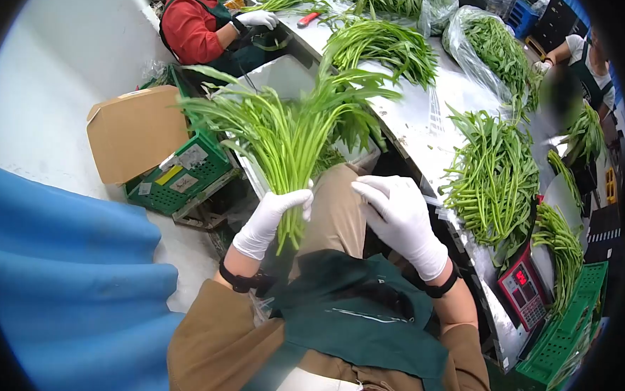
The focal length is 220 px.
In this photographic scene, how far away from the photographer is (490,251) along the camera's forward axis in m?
0.423

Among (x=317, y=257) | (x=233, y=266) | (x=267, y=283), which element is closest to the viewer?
(x=233, y=266)

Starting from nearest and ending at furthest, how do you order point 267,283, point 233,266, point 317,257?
1. point 233,266
2. point 267,283
3. point 317,257

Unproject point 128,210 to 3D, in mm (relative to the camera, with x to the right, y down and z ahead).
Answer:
(-602, 57, 525)

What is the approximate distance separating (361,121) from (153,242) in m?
0.640

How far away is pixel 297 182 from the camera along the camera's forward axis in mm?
336

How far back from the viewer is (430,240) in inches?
10.84

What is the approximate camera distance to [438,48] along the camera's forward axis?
2.050ft

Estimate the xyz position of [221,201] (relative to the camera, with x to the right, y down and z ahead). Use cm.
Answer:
(-64.8, 4.7, 146.2)

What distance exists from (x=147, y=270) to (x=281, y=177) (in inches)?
17.19

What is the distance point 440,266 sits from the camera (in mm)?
276

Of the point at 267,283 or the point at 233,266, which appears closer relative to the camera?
the point at 233,266

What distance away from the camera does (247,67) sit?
0.855 m

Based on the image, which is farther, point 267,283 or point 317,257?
point 317,257

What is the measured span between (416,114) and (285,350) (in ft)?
2.026

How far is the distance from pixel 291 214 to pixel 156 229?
51.4cm

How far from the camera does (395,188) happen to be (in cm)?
27.5

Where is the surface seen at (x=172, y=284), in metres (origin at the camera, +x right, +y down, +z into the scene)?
(-0.416, 0.274, 0.514)

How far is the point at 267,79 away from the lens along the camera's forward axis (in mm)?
874

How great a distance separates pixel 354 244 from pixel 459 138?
0.421 meters

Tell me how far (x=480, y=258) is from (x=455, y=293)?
0.795 ft

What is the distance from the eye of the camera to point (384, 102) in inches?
21.70
